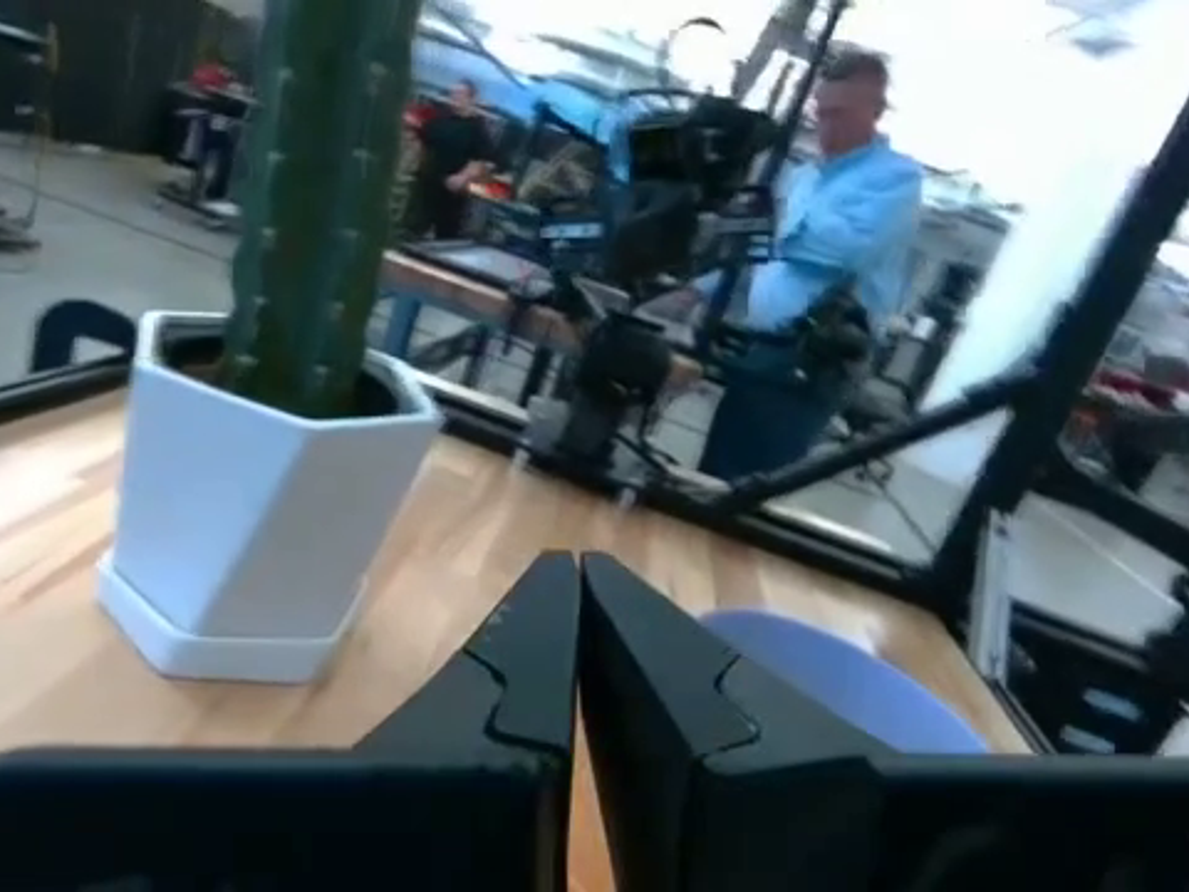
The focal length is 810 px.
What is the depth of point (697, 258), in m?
0.639
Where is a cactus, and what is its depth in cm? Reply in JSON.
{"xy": [320, 147], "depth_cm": 31.1}
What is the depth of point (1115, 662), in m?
0.775
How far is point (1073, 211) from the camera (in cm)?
389.0
